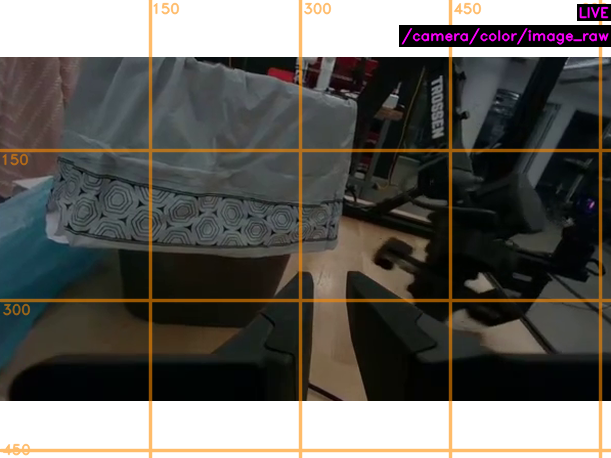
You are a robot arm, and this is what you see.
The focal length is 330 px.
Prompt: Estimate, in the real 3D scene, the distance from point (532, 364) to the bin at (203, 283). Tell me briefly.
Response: The bin at (203, 283) lies at a distance from point (532, 364) of about 11.6 inches.

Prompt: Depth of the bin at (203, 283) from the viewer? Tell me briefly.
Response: The bin at (203, 283) has a depth from the camera of 11.9 inches.

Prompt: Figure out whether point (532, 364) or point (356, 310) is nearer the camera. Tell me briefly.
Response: Comparing point (356, 310) and point (532, 364), the smaller distance from the camera belongs to point (532, 364).

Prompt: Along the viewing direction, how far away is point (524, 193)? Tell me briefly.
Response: The distance between the lens and point (524, 193) is 15.7 inches.

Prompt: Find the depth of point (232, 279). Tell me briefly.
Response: Along the camera's viewing axis, point (232, 279) is 12.1 inches out.

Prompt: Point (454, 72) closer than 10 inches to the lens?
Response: No.

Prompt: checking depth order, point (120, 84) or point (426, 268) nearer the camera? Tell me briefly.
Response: Of point (120, 84) and point (426, 268), nearest the camera position is point (120, 84).

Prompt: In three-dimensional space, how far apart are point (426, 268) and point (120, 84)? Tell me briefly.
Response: A straight line from point (426, 268) to point (120, 84) would be 14.5 inches long.

